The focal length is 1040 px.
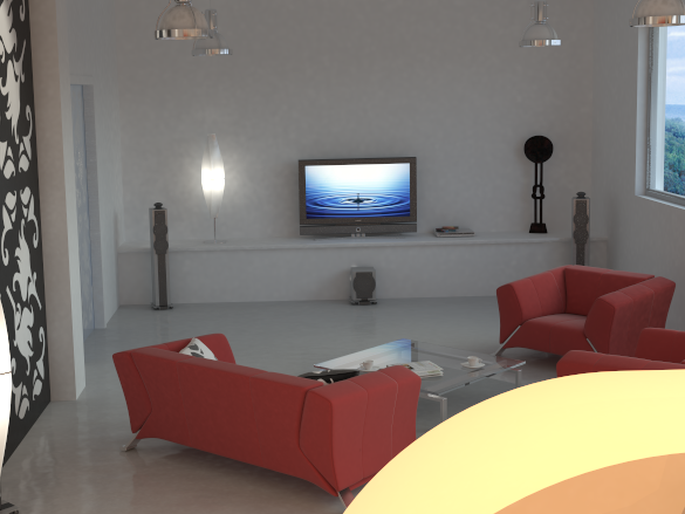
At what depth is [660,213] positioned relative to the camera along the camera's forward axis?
1023 centimetres

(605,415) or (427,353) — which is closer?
(605,415)

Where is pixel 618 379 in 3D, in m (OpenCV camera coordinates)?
(0.57, 0.26, 2.22)

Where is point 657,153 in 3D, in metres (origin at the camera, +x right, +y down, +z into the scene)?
(3.14, -1.03, 10.62)

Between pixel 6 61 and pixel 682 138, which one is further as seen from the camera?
pixel 682 138

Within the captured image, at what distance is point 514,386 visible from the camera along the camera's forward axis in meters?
8.30

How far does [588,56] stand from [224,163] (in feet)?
14.4

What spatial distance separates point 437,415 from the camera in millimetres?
7596

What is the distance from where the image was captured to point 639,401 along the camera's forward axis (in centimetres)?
208

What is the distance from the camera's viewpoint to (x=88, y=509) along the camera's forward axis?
19.4 feet

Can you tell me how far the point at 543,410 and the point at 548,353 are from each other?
7.41 metres

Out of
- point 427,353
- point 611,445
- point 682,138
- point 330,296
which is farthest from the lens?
point 330,296

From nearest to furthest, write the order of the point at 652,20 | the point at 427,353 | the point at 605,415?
the point at 605,415, the point at 652,20, the point at 427,353

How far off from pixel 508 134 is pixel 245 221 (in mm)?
3247

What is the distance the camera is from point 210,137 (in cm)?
1169

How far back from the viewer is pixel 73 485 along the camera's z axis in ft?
20.6

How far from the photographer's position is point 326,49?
471 inches

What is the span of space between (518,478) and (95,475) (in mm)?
5036

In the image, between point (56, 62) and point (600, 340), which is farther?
point (600, 340)

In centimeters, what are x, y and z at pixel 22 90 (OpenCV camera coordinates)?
(-230, -120, 731)

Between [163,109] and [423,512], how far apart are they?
412 inches

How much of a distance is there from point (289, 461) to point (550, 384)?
154 inches

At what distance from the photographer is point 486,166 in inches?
484
